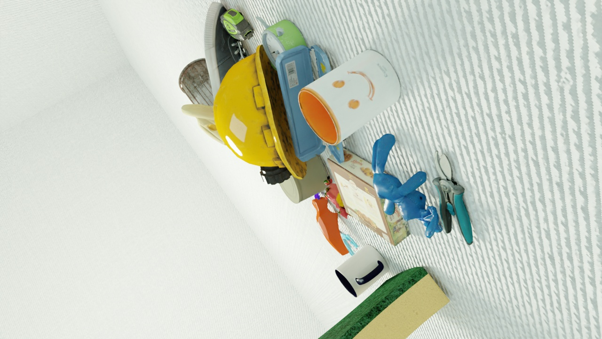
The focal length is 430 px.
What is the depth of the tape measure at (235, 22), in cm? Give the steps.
Edges: (226, 11), (248, 39)
Actual size across the view ≈ 7.0 cm
Size in pixels = sqrt((248 - 226)^2 + (39 - 11)^2) = 36 px
Distance = focal length * actual size / size in pixels = 430 * 7.0 / 36 = 83.6 cm
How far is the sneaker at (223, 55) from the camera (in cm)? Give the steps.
Edges: (219, 2), (215, 96)
Actual size across the view ≈ 20.2 cm
Size in pixels = sqrt((219 - 215)^2 + (96 - 2)^2) = 94 px
Distance = focal length * actual size / size in pixels = 430 * 20.2 / 94 = 92.4 cm
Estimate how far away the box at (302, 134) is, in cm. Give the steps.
Edges: (313, 45), (340, 162)
Actual size across the view ≈ 19.6 cm
Size in pixels = sqrt((340 - 313)^2 + (162 - 45)^2) = 120 px
Distance = focal length * actual size / size in pixels = 430 * 19.6 / 120 = 70.2 cm
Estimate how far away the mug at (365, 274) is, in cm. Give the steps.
Edges: (342, 285), (380, 254)
Actual size across the view ≈ 11.2 cm
Size in pixels = sqrt((380 - 342)^2 + (285 - 254)^2) = 49 px
Distance = focal length * actual size / size in pixels = 430 * 11.2 / 49 = 98.3 cm
